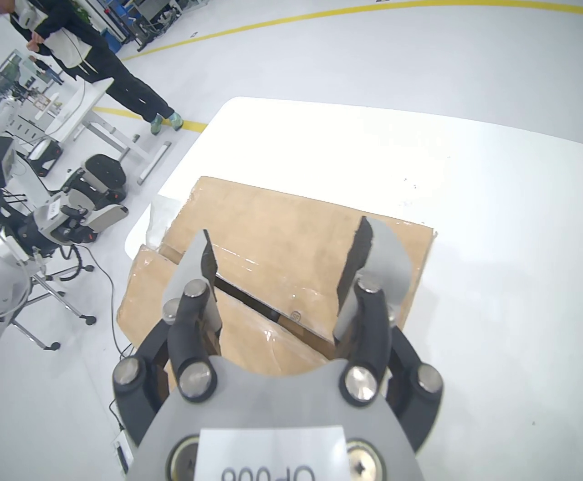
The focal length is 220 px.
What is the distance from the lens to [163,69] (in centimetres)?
289.6

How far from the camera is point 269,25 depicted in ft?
7.036

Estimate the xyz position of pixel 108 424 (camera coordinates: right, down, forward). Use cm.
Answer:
(-94.9, 106.2, 113.3)

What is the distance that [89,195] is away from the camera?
12.48 inches

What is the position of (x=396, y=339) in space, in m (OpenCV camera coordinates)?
(0.045, 0.040, 0.081)

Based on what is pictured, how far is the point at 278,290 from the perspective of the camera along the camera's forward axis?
0.691 feet

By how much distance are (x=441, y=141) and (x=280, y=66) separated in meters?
1.888

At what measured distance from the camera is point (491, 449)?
204 mm

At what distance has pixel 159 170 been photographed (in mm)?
1889

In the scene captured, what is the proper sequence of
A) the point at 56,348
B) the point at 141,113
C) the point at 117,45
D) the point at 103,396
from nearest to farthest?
the point at 103,396 → the point at 56,348 → the point at 141,113 → the point at 117,45

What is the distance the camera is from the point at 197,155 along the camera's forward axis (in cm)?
65.4

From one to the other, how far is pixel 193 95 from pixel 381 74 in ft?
5.965

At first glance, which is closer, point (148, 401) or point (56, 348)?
point (148, 401)

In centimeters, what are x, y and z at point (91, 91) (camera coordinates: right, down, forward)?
(-144.9, -111.3, 158.6)

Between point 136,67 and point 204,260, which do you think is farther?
point 136,67

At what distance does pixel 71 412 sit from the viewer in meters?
1.276

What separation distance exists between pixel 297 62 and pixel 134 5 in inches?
173.05

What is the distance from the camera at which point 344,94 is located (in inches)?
52.94

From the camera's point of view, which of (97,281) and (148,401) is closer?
(148,401)

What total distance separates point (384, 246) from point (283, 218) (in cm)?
15.4

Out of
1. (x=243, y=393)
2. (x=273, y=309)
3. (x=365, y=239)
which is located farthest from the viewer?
(x=273, y=309)

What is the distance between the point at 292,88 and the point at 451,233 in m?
1.686

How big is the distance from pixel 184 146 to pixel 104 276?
3.978 feet
